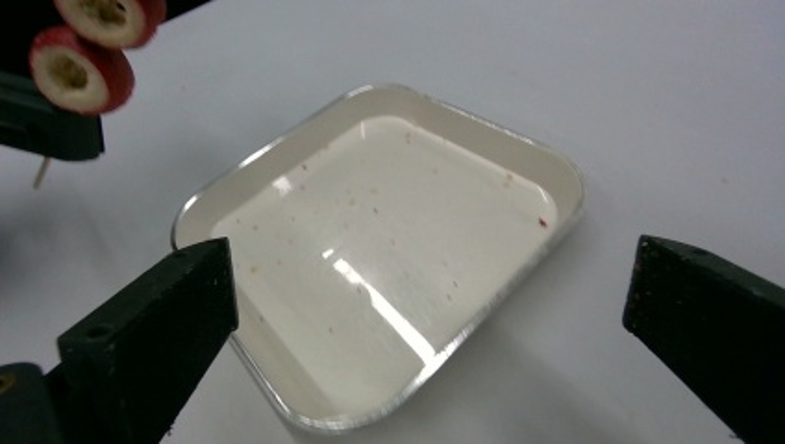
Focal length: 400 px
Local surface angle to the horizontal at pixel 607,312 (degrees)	0
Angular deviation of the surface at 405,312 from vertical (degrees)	90
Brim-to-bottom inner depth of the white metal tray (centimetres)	1.5
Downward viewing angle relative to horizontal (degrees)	49
